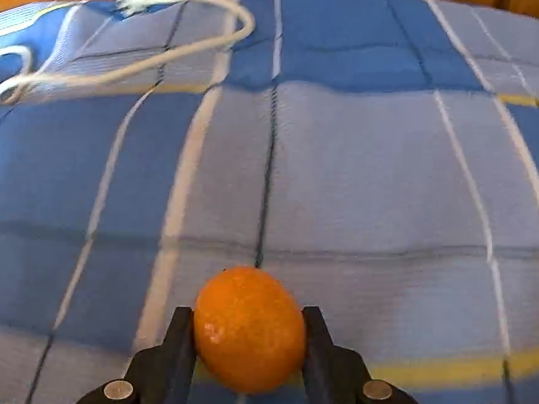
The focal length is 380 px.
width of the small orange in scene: 31 mm
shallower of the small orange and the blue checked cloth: the small orange
